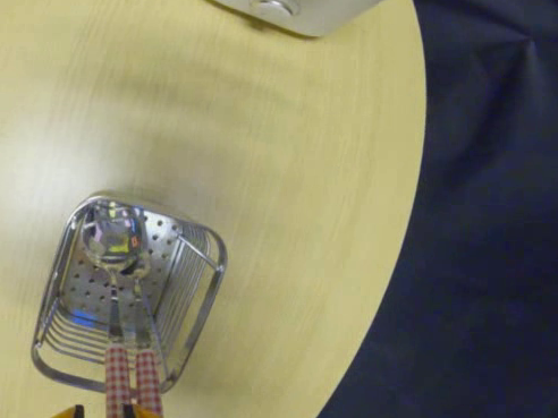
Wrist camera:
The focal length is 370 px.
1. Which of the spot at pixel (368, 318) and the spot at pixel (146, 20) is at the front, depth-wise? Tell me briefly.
The spot at pixel (146, 20) sits closer.
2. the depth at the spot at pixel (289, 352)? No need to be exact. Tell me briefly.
291 mm.
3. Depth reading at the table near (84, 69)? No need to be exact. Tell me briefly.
217 mm from the camera.
